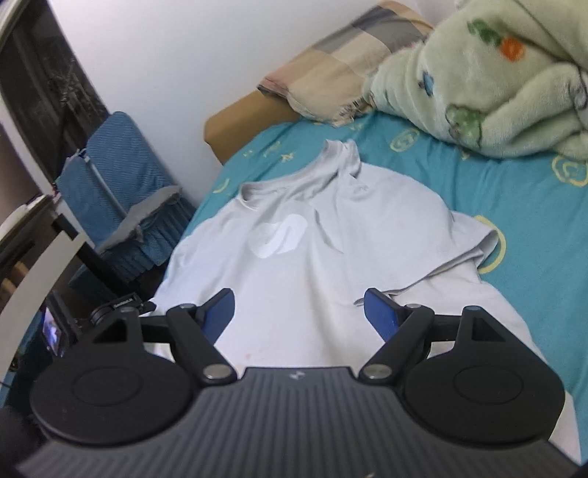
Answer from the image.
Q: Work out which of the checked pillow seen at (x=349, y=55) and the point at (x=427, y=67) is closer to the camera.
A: the point at (x=427, y=67)
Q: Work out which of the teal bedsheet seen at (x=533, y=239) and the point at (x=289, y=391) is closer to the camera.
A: the point at (x=289, y=391)
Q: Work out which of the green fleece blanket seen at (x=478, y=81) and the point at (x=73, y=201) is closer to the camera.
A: the green fleece blanket seen at (x=478, y=81)
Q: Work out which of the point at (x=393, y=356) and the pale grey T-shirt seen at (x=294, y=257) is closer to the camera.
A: the point at (x=393, y=356)
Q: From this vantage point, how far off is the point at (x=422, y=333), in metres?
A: 0.073 m
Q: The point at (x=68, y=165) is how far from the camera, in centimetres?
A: 114.8 cm
